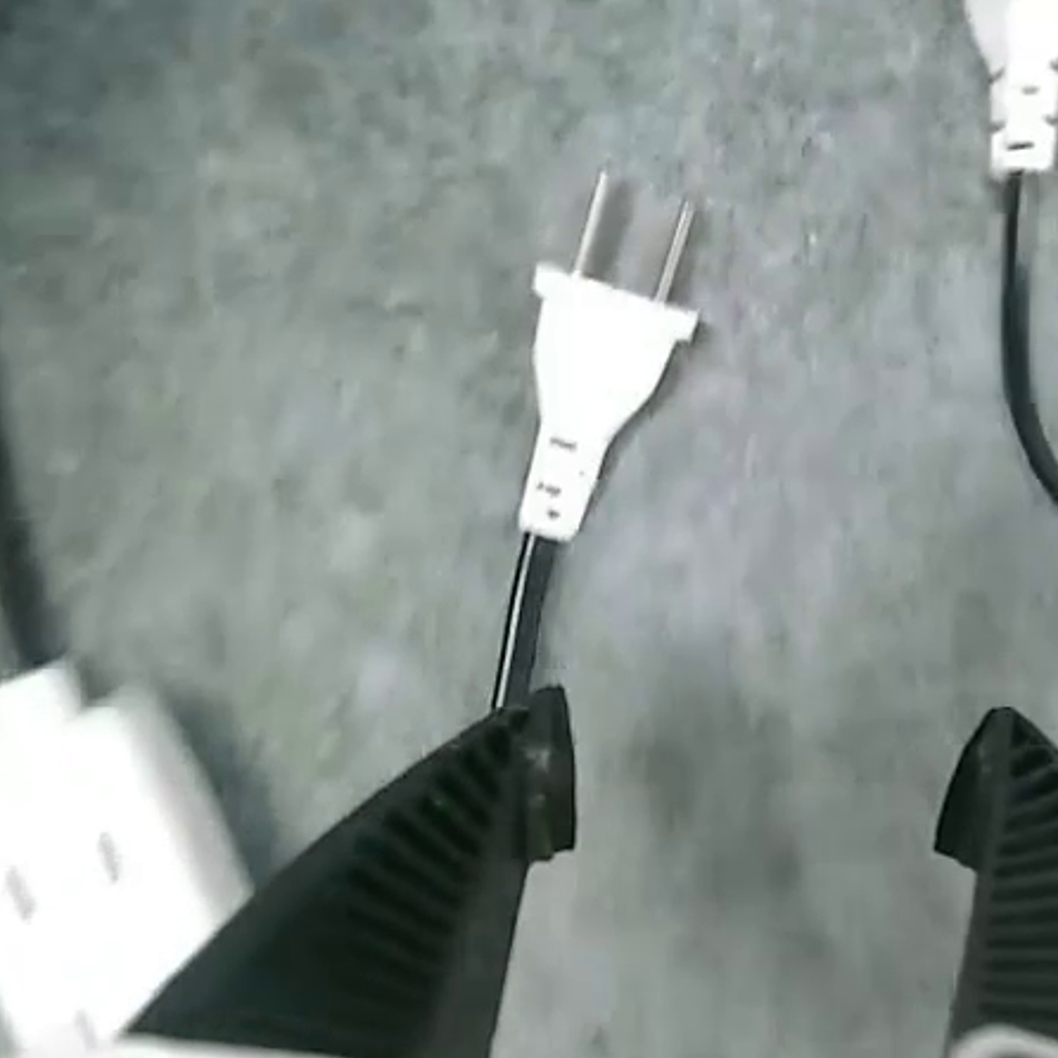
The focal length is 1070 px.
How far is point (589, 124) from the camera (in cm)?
16.8
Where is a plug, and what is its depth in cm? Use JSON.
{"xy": [606, 340], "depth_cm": 16.8}
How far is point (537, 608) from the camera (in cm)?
17.6
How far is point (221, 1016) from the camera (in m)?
0.080
